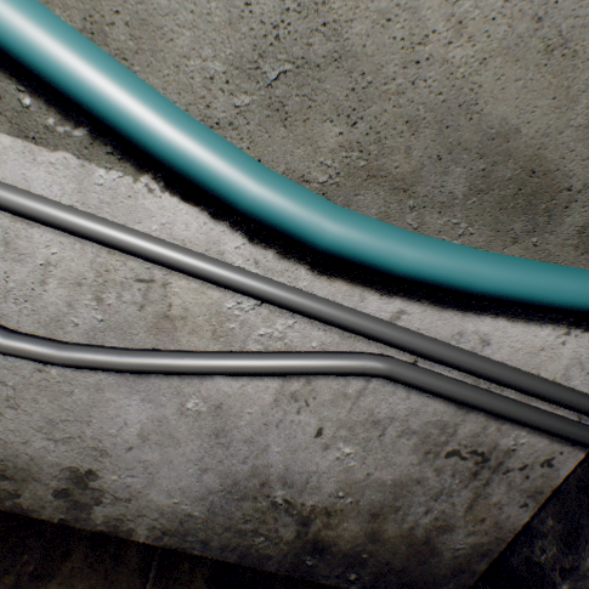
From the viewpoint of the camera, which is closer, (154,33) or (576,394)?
(154,33)

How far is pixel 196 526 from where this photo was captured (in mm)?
1451

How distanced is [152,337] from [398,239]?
738 millimetres

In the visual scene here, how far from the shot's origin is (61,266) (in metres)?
1.02

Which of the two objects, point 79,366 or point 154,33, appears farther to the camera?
point 79,366

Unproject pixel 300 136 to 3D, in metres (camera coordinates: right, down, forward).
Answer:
(0.01, -0.38, 0.91)

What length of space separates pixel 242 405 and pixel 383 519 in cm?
73

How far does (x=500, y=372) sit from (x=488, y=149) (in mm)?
606

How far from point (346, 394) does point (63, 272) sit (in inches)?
35.4

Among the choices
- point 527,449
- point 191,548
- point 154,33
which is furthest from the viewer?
point 191,548

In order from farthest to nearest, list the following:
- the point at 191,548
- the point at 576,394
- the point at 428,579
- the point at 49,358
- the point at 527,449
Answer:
the point at 428,579, the point at 191,548, the point at 527,449, the point at 576,394, the point at 49,358

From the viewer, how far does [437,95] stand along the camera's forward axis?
889mm

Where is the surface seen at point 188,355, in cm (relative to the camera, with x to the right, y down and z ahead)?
(-29, 16, 105)

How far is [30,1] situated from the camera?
68 cm

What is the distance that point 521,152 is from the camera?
3.13ft

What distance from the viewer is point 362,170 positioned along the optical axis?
0.96m

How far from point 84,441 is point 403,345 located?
1.06 m

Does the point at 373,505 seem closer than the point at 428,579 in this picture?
Yes

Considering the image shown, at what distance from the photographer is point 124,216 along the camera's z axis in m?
0.98

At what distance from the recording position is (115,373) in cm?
117

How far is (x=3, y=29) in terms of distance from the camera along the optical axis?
2.19 feet

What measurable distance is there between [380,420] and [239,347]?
0.53 metres

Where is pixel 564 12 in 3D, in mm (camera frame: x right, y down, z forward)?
(570, -598, 816)
